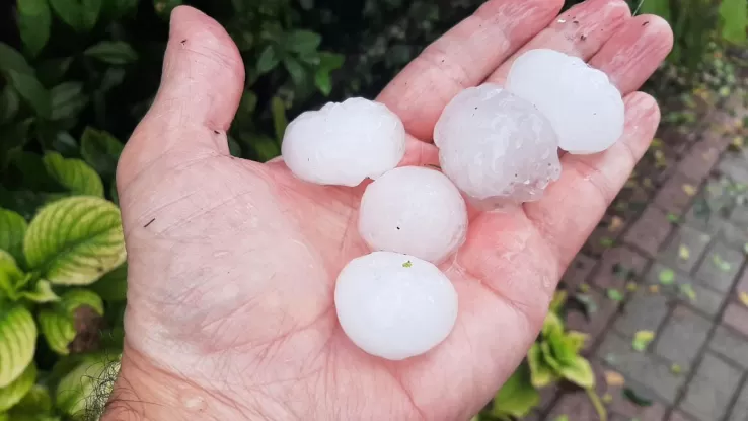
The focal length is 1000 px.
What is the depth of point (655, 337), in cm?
159.5
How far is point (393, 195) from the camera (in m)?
1.063
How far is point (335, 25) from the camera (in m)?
1.479
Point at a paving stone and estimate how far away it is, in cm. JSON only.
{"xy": [641, 368], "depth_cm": 155.4}
